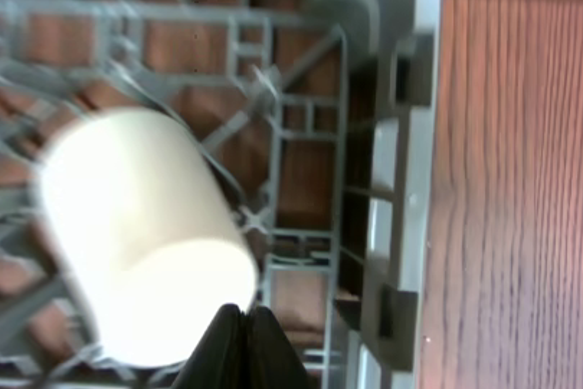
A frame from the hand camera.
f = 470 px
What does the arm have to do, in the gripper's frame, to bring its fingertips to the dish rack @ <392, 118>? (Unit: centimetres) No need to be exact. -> Right by 6 centimeters, up by 1 centimeter and forward by 11 centimeters
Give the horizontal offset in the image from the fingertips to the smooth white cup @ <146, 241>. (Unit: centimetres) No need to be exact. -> Left by 3 centimeters
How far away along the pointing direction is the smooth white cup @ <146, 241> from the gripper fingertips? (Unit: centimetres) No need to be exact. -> 5 centimeters
